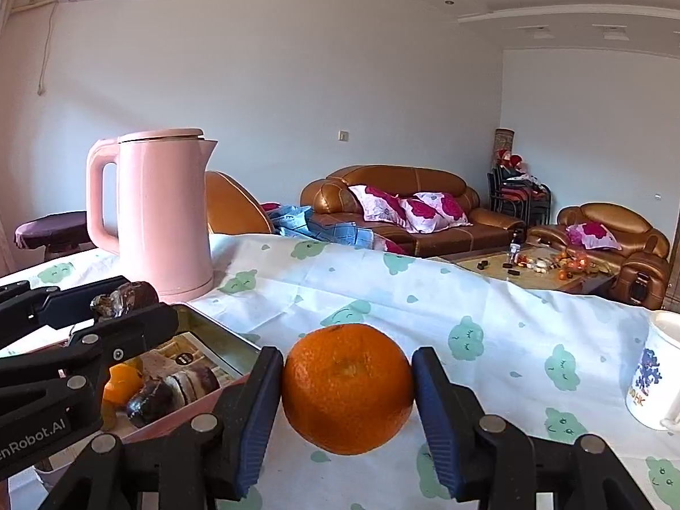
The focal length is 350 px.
- Which is further off, the pink kettle @ (161, 244) or the large orange @ (348, 383)?
= pink kettle
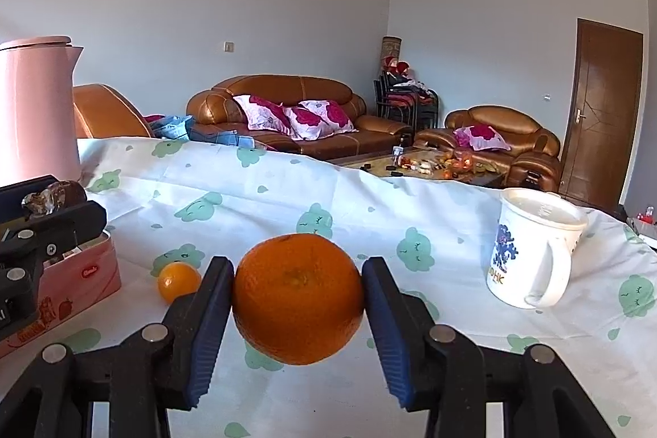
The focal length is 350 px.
- Which is further off, the large orange @ (298, 295) or the white mug @ (539, 228)?
= white mug
